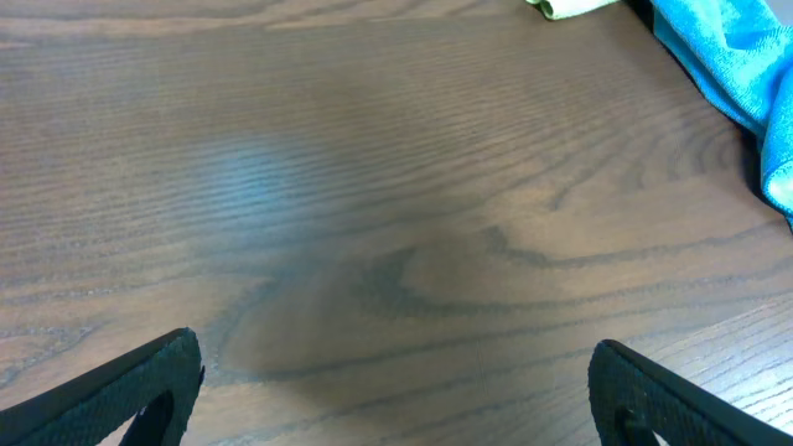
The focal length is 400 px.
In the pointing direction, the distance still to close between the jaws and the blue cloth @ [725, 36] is 29.3 cm.
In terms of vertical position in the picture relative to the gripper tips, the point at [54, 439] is further down.
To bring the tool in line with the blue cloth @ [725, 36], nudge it right.
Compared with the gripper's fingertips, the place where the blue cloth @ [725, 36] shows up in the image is higher.
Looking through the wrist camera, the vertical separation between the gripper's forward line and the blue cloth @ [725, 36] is 7.4 cm up.
